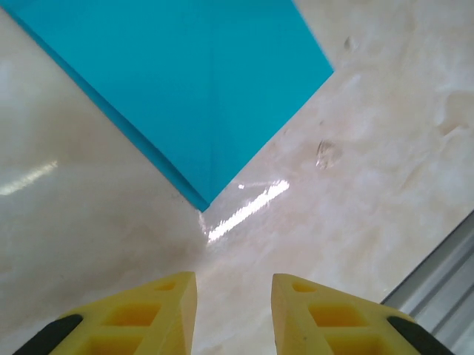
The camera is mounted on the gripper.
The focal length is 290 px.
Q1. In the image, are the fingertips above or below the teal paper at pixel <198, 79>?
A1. Below

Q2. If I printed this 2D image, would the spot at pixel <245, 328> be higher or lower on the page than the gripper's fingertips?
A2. Lower

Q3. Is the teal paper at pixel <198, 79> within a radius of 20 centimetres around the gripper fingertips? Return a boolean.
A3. True

